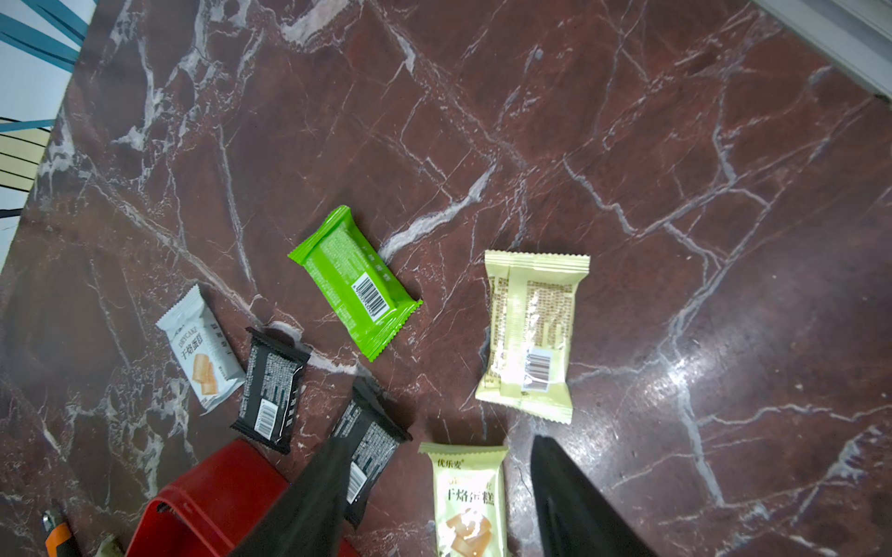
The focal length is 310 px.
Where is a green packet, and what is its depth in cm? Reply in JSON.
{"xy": [373, 304], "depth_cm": 19.9}
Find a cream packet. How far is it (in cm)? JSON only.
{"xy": [468, 480], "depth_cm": 19.1}
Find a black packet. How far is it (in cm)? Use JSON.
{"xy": [277, 362], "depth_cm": 22.8}
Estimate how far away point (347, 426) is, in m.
0.21
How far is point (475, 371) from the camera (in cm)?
19.9
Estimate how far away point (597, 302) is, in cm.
17.5
